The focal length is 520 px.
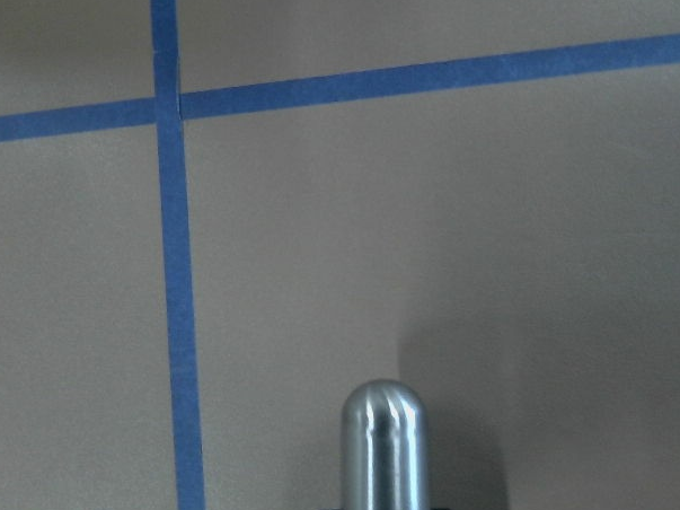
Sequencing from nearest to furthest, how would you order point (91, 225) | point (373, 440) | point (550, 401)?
point (373, 440), point (550, 401), point (91, 225)

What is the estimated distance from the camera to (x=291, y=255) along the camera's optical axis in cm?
18.0

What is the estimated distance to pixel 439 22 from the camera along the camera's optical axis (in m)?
0.177

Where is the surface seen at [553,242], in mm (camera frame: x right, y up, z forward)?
(69, 4, 169)

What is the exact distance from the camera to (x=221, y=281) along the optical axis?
0.182m

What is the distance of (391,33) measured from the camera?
0.179 metres

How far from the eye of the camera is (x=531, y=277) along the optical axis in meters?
0.169

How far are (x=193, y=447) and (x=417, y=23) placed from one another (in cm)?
16.4

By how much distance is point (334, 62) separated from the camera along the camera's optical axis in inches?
7.14

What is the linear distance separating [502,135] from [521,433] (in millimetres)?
97

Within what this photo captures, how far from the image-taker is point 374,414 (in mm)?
145

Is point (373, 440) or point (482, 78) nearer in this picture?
point (373, 440)

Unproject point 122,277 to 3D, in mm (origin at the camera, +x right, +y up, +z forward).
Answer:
(-77, -8, 187)

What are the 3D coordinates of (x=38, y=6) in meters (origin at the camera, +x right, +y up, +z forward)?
(-0.113, 0.093, 0.197)

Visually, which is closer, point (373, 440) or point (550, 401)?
point (373, 440)

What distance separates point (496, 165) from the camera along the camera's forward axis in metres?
0.172

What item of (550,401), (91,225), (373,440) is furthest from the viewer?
(91,225)

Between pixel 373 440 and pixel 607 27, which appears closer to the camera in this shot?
pixel 373 440

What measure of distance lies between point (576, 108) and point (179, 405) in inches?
6.55

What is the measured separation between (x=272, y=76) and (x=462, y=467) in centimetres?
14.7

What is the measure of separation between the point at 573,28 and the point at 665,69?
32 mm

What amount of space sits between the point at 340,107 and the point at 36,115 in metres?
0.113

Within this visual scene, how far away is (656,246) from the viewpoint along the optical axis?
0.164 m
